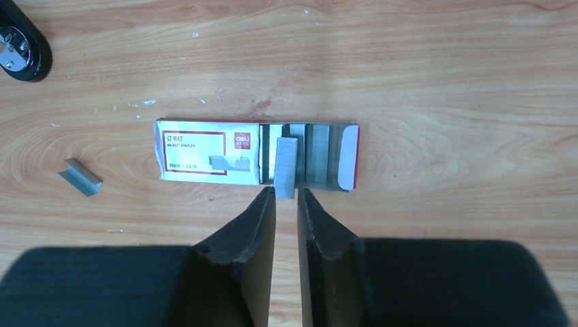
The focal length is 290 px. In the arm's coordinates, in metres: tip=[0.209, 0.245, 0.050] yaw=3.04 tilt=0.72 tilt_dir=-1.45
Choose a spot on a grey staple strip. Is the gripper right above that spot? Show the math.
Grey staple strip: at (285, 160)
Spot straight below the gripper: (280, 189)
Offset right in the image: about 0.002 m
Offset up in the image: about 0.016 m
Image right, in the arm's axes = (cos(yaw), sin(yaw)) = (cos(3.04), sin(3.04)) = (-0.995, 0.101)
Image up, in the arm's axes = (-sin(yaw), cos(yaw)) = (-0.101, -0.995)
Move = offset right * image right + offset up * image up = 0.002 * (-0.995, 0.101) + 0.016 * (-0.101, -0.995) = (-0.004, -0.016) m
New position = tip + move = (0.209, 0.245) + (-0.004, -0.016) = (0.205, 0.229) m
Length of the move = sqrt((-0.004)^2 + (-0.016)^2) = 0.016 m
Lined up (within 0.02 m)? 0.016 < 0.02, so yes
